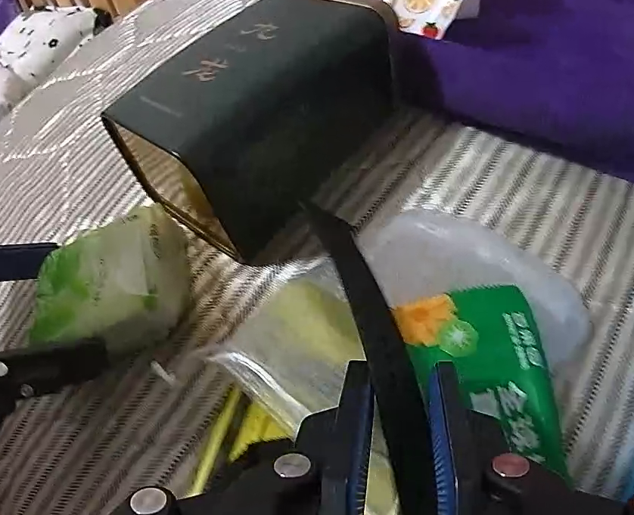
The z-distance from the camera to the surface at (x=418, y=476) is 11 centimeters.
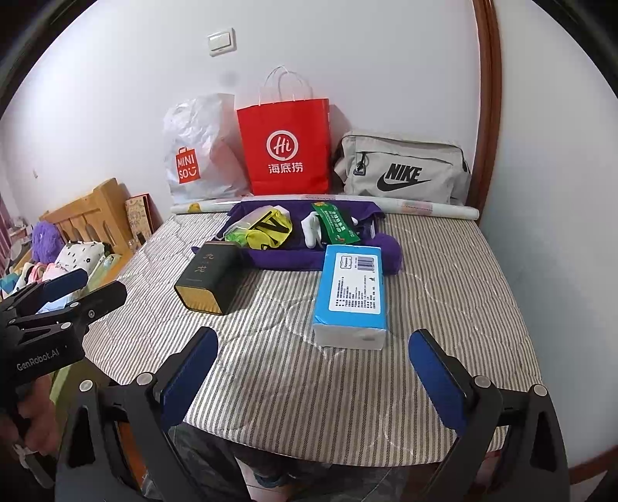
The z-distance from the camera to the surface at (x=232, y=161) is 61 centimeters.
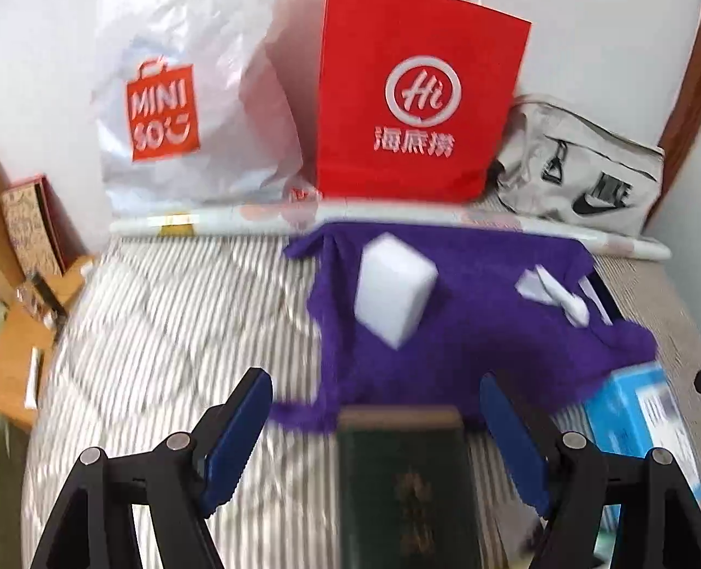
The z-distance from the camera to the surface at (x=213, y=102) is 26 centimeters.
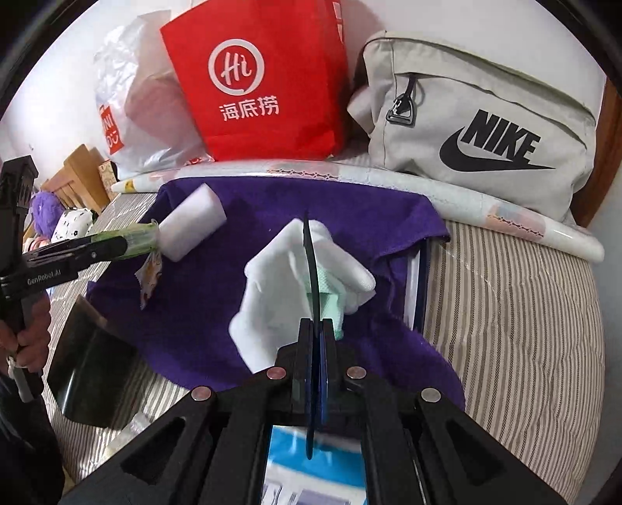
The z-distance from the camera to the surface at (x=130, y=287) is 22 centimeters.
